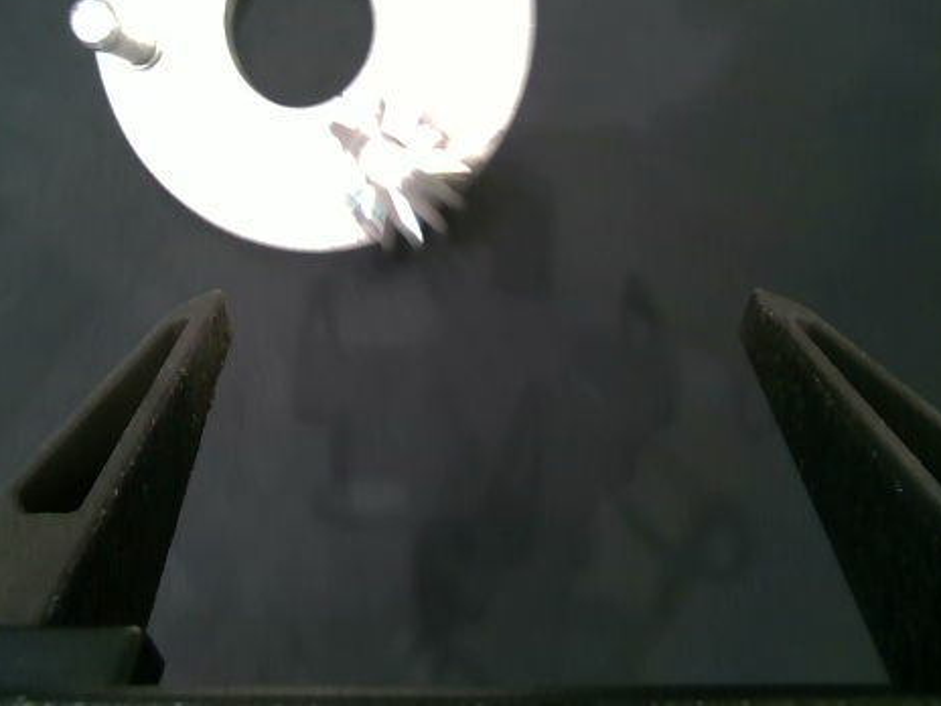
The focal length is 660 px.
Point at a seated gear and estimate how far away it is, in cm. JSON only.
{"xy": [406, 169], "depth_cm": 18.6}
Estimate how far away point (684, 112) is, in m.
0.199
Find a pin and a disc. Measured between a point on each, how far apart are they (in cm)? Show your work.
Pin: pixel (116, 31), depth ≈ 17.9 cm
Disc: pixel (224, 179), depth ≈ 21.1 cm
Offset in the image plane ≈ 3.9 cm
Depth offset = 21.1 − 17.9 = 3.2 cm
Total distance = √(offset in the image plane² + depth offset²) = √(3.9² + 3.2²) = 5.0 cm
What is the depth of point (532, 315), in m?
0.217
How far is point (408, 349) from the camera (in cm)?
22.4
